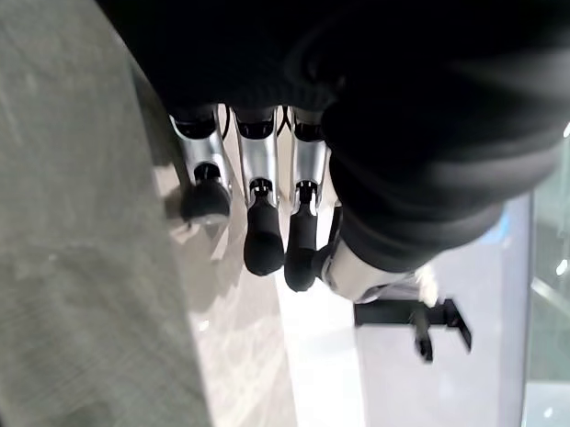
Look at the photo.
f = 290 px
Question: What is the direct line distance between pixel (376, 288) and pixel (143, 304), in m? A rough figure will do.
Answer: Roughly 0.09 m

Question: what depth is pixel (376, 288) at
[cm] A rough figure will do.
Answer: Roughly 10 cm

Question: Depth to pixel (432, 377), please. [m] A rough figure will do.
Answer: Roughly 0.61 m

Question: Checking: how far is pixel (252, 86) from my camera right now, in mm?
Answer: Roughly 74 mm

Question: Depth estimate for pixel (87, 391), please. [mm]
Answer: Roughly 104 mm

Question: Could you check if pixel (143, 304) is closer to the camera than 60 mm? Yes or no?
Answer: No

